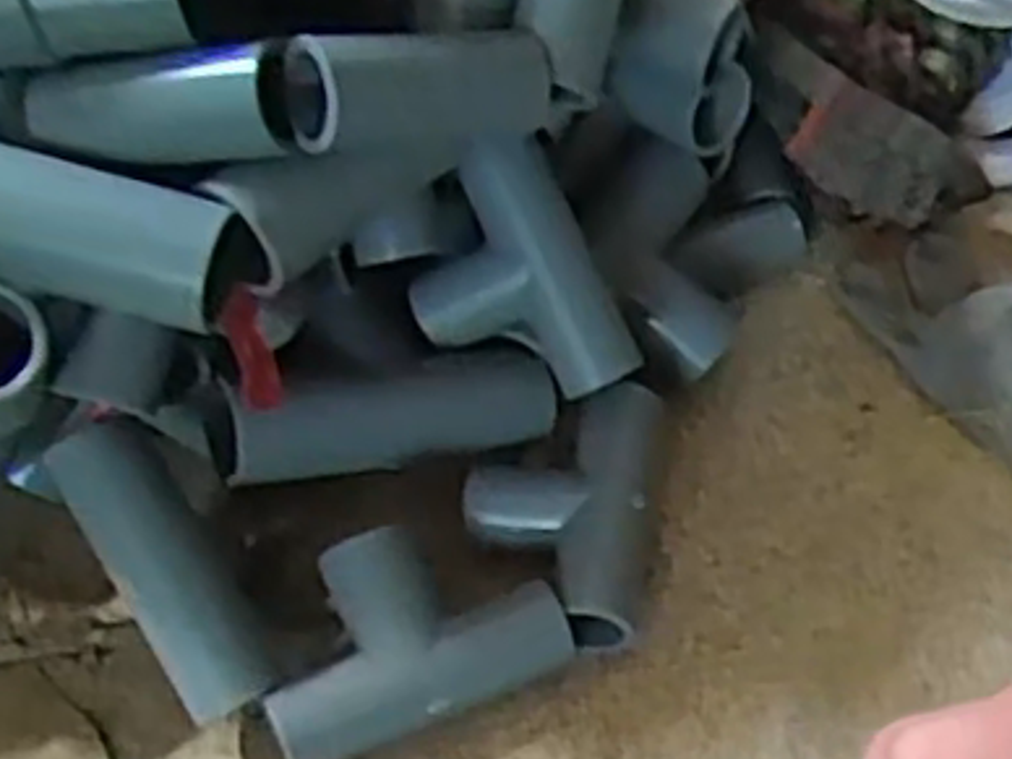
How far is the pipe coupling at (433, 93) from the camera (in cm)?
39.1
